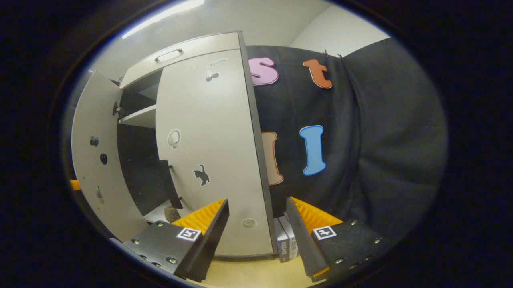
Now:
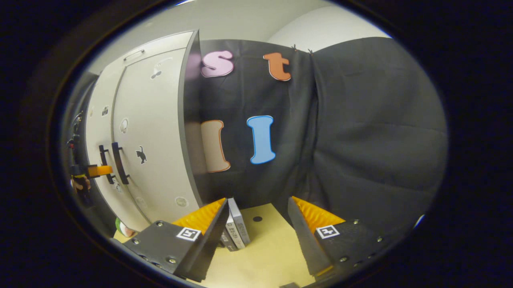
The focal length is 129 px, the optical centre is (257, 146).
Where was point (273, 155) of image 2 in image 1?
[324, 165]
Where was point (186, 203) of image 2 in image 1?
[255, 224]
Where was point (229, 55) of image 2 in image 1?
[270, 62]
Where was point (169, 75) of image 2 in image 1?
[229, 78]
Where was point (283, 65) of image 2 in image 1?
[323, 71]
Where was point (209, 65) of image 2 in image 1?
[252, 73]
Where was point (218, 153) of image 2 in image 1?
[272, 166]
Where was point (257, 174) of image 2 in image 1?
[309, 186]
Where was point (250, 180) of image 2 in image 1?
[301, 191]
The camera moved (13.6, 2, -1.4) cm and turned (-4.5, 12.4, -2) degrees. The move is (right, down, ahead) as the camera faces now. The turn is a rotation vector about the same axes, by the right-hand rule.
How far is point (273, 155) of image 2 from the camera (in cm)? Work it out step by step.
In image 1: (324, 165)
Lens distortion: too large to triangulate
Depth by eye: about 76.7 cm
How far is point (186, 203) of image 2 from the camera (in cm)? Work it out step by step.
In image 1: (255, 224)
Lens distortion: too large to triangulate
Depth by eye: about 31.5 cm
